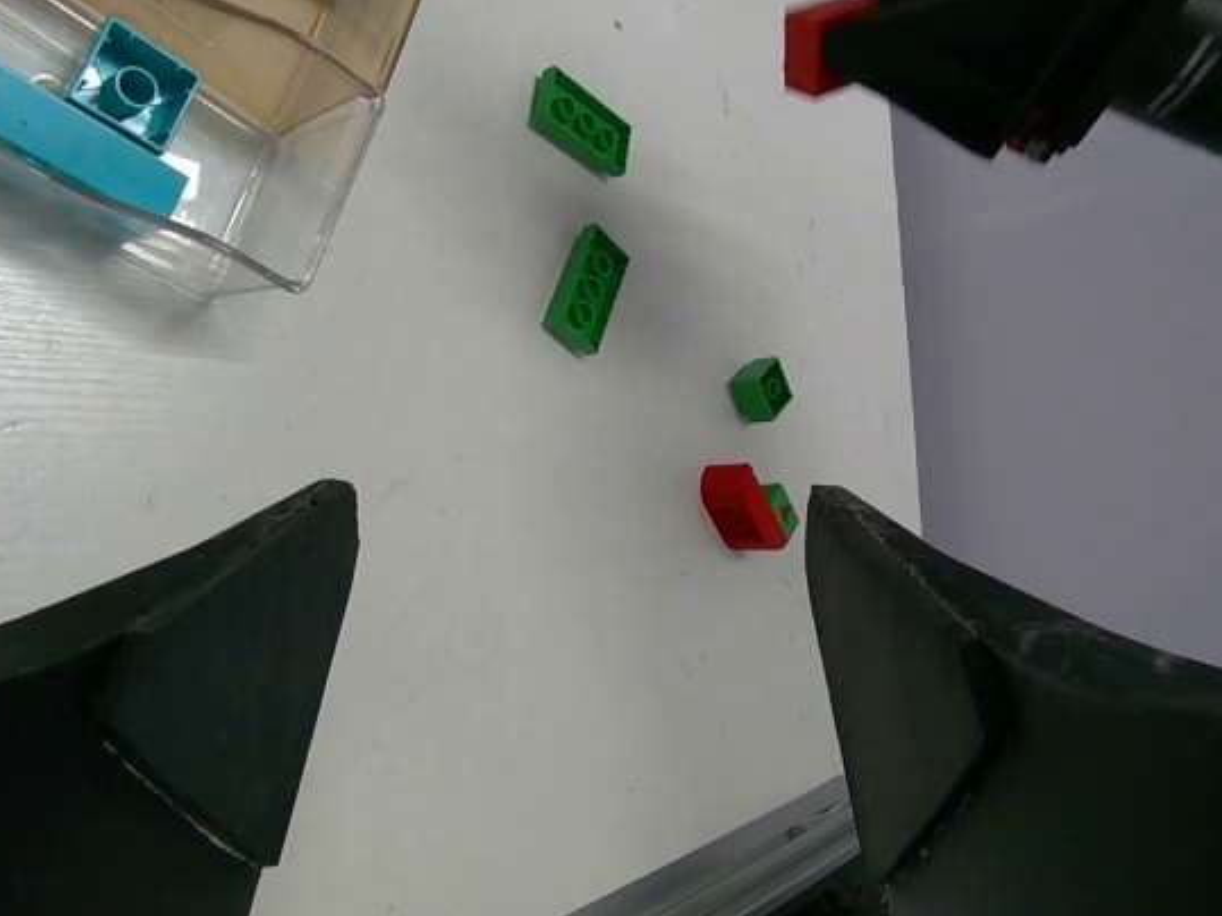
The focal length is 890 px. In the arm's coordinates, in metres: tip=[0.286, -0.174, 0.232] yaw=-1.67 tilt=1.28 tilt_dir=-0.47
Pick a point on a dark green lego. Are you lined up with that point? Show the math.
Dark green lego: at (588, 291)
Where the gripper would land if it went straight down: (77, 548)
Error right in the picture ≈ 0.227 m
Error up in the picture ≈ 0.145 m
Picture right, in the arm's axes = (cos(yaw), sin(yaw)) = (cos(-1.67), sin(-1.67)) = (-0.099, -0.995)
Picture up, in the arm's axes = (-sin(yaw), cos(yaw)) = (0.995, -0.099)
Move = error right × picture right + error up × picture up = 0.227 × (-0.099, -0.995) + 0.145 × (0.995, -0.099) = (0.122, -0.240) m
Target = tip + move = (0.286, -0.174) + (0.122, -0.240) = (0.408, -0.414) m
Distance to move = √(0.122² + (-0.240)²) = 0.269 m
Lined up (within 0.02 m)? 0.269 ≥ 0.02, so no
